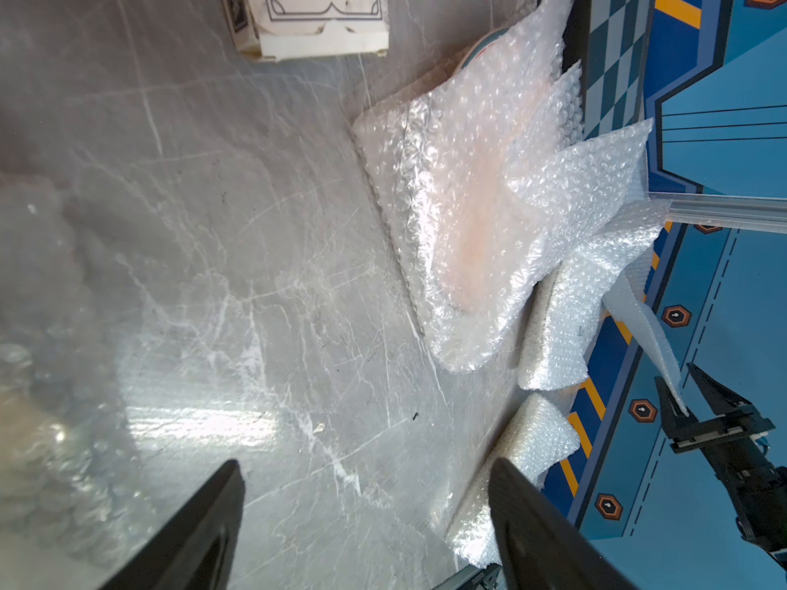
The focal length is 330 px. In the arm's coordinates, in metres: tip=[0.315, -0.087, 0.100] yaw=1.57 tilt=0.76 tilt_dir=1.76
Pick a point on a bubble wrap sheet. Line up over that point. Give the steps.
Bubble wrap sheet: pixel (23, 463)
Spot straight below the gripper: (244, 358)
Error right in the image ≈ -0.071 m
Error up in the image ≈ 0.008 m, ignoring height (the point only appears below the landing spot because of the viewpoint)
Image right, in the arm's axes = (cos(yaw), sin(yaw)) = (cos(1.57), sin(1.57)) = (0.001, 1.000)
Image up, in the arm's axes = (-sin(yaw), cos(yaw)) = (-1.000, 0.001)
Move = error right × image right + error up × image up = -0.071 × (0.001, 1.000) + 0.008 × (-1.000, 0.001) = (-0.008, -0.071) m
Target = tip + move = (0.315, -0.087) + (-0.008, -0.071) = (0.307, -0.158) m
Length of the move = √((-0.008)² + (-0.071)²) = 0.071 m
Lined up to begin with (within 0.02 m)? 0.071 ≥ 0.02, so no
